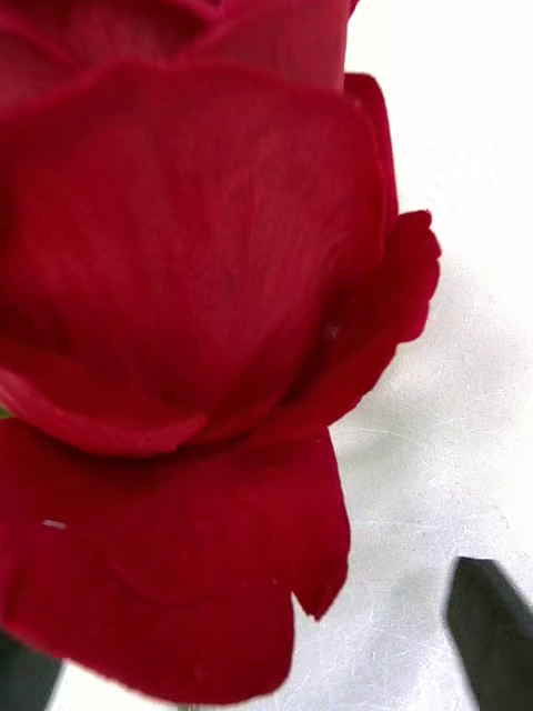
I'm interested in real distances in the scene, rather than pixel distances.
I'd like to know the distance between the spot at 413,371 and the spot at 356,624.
It's about 2.8 inches.
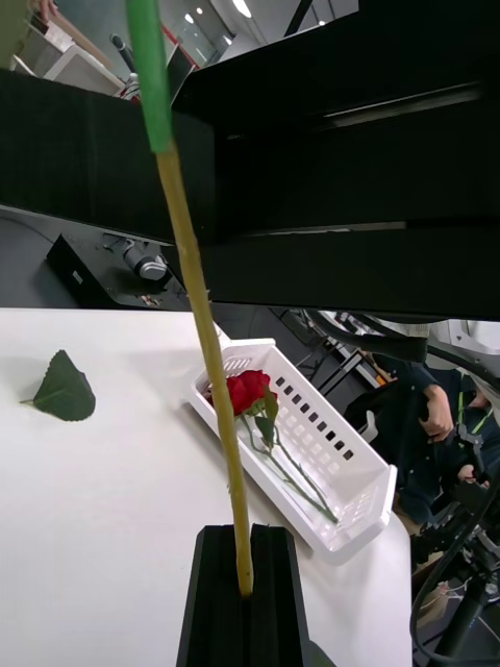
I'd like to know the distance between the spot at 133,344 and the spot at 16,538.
It's about 16.2 inches.
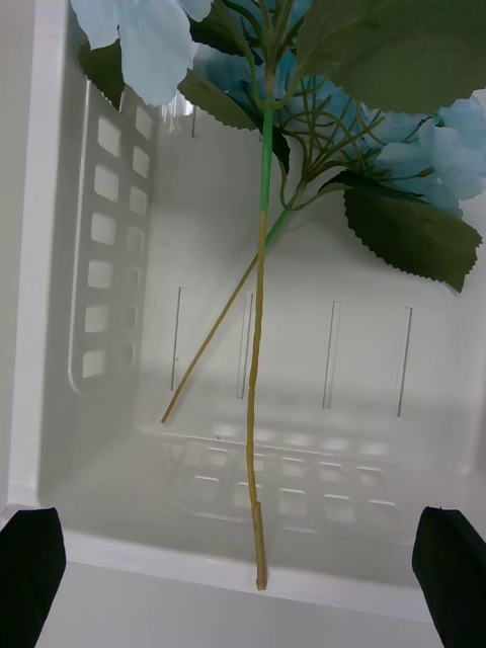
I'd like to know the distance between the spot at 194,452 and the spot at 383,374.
It's about 5.4 inches.
